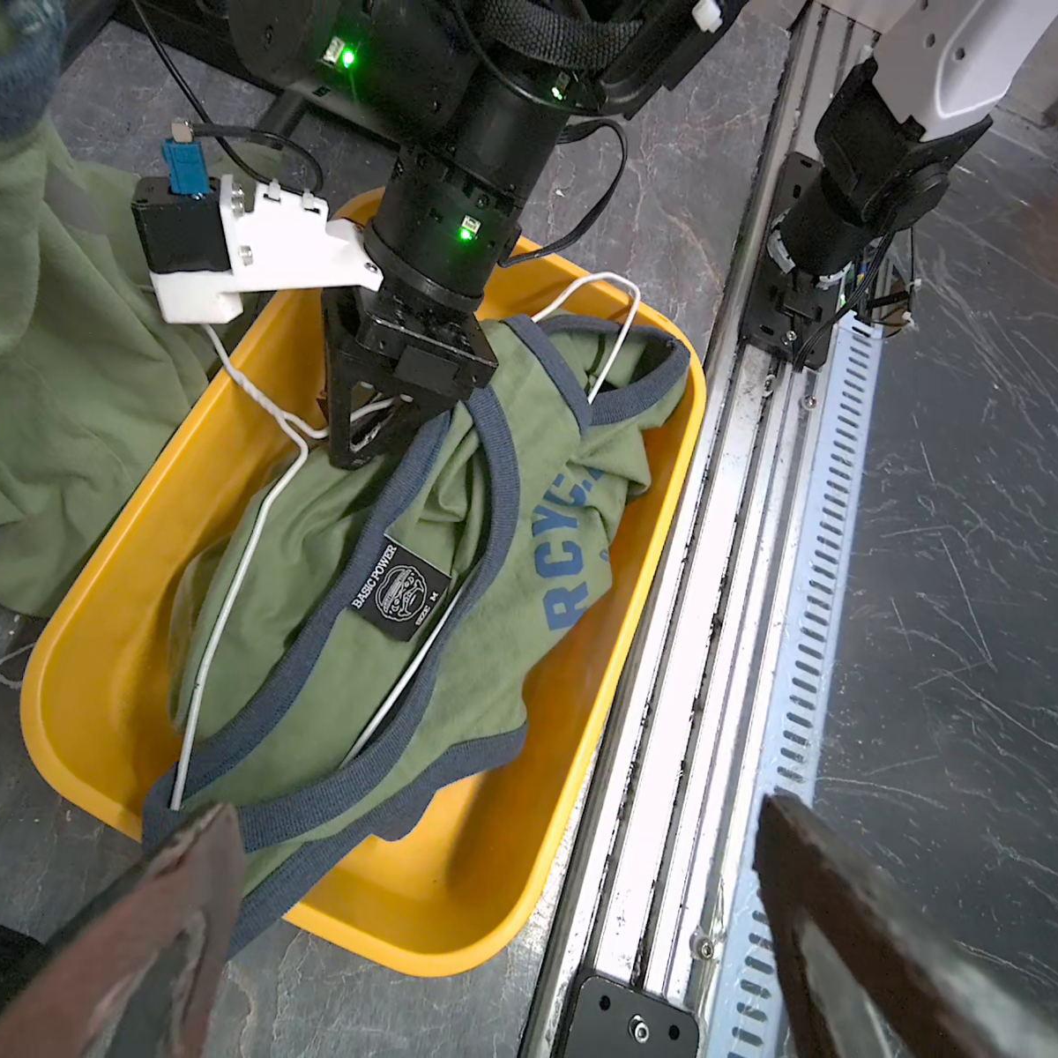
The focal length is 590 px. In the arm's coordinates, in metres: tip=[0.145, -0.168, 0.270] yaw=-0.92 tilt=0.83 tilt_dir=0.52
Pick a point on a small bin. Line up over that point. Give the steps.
Small bin: at (424, 901)
Going straight down, the gripper lands at: (438, 772)
Gap right in the picture ≈ -0.002 m
Gap up in the picture ≈ -0.059 m
Picture right, in the arm's axes = (cos(yaw), sin(yaw)) = (cos(-0.92), sin(-0.92)) = (0.606, -0.796)
Picture up, in the arm's axes = (-sin(yaw), cos(yaw)) = (0.796, 0.606)
Move = gap right × picture right + gap up × picture up = -0.002 × (0.606, -0.796) + (-0.059) × (0.796, 0.606) = (-0.048, -0.034) m
New position = tip + move = (0.145, -0.168) + (-0.048, -0.034) = (0.097, -0.202) m
Distance to move = √((-0.048)² + (-0.034)²) = 0.059 m
Lined up before moving (within 0.02 m)? 0.059 ≥ 0.02, so no
